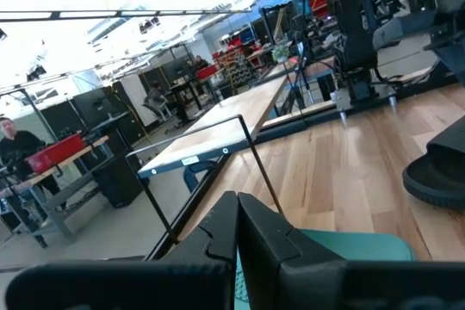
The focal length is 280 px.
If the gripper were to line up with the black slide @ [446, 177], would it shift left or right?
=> Right
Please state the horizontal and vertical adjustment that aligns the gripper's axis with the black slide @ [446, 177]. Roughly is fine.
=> 10 inches right, 3 inches down
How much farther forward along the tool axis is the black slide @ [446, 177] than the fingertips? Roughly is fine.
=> 8 inches
